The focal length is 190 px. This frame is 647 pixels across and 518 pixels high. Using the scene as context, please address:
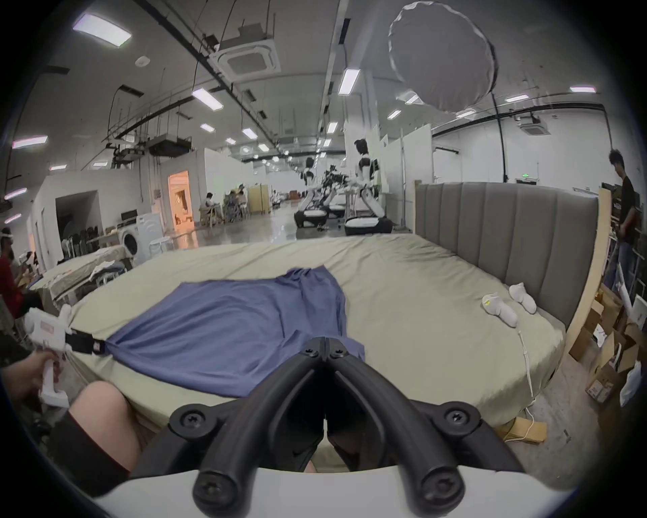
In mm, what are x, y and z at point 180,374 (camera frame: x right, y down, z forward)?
(-272, 218, 253)

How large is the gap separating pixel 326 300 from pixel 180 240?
5.71 meters

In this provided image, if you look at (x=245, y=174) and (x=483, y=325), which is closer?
(x=483, y=325)

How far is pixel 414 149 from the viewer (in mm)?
2599

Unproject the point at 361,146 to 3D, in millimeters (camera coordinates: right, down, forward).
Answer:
(566, -1690, 2521)

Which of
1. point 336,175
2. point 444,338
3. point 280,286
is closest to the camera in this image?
point 444,338

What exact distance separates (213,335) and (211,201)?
7.47 m

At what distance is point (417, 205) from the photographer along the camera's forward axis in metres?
1.14

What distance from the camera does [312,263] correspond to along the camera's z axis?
0.80 m

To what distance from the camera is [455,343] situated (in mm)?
311

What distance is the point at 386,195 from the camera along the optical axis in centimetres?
415.9

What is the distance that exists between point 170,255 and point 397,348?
152.6 centimetres

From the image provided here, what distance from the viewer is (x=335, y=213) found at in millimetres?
5258

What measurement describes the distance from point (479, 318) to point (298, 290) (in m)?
0.51

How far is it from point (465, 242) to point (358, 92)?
7078 millimetres

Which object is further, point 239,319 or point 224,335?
point 239,319

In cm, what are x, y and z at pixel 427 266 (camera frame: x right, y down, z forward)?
(41.0, 3.1, 68.7)

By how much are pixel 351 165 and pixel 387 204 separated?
2.51 m

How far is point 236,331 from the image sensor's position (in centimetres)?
39.4

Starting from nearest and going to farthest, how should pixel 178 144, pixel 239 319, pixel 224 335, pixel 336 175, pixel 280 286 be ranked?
pixel 224 335 < pixel 239 319 < pixel 280 286 < pixel 336 175 < pixel 178 144

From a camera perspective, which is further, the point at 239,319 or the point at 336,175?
the point at 336,175

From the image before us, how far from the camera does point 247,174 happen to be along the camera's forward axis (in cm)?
757.4

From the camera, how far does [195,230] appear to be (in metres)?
5.68
